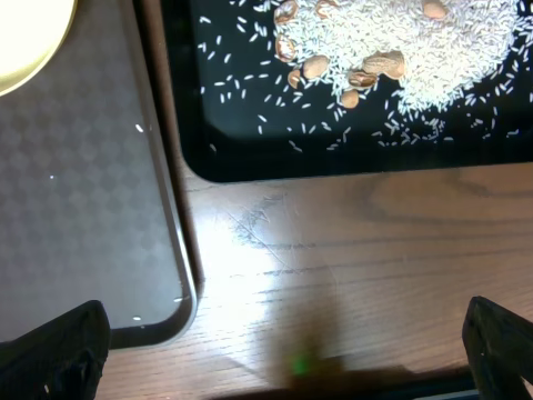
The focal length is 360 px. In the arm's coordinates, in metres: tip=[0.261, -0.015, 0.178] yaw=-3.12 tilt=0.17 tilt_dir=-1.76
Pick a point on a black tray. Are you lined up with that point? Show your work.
Black tray: pixel (249, 156)
Where the gripper would land: (271, 179)
Offset right in the picture ≈ -0.017 m
Offset up in the picture ≈ 0.019 m
Picture right, in the arm's axes = (cos(yaw), sin(yaw)) = (cos(-3.12), sin(-3.12)) = (-1.000, -0.022)
Picture up, in the arm's axes = (-sin(yaw), cos(yaw)) = (0.022, -1.000)
Move = offset right * picture right + offset up * picture up = -0.017 * (-1.000, -0.022) + 0.019 * (0.022, -1.000) = (0.017, -0.019) m
New position = tip + move = (0.261, -0.015) + (0.017, -0.019) = (0.278, -0.034) m
Distance to move = sqrt(0.017^2 + (-0.019)^2) = 0.025 m
Lined up (within 0.02 m)? 0.025 >= 0.02, so no
